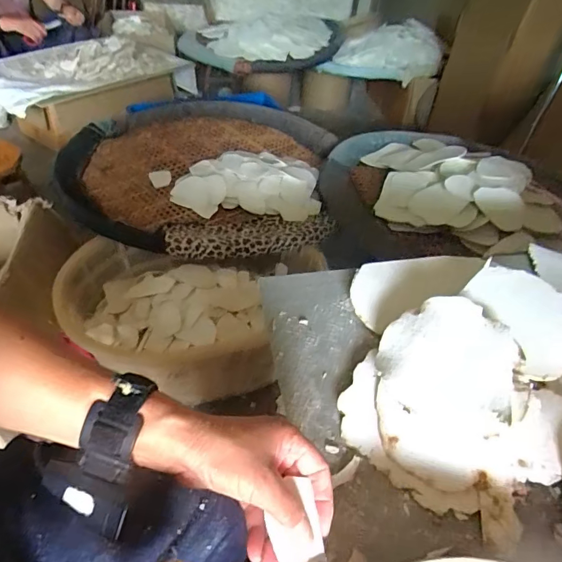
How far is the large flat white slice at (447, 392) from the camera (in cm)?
41.3
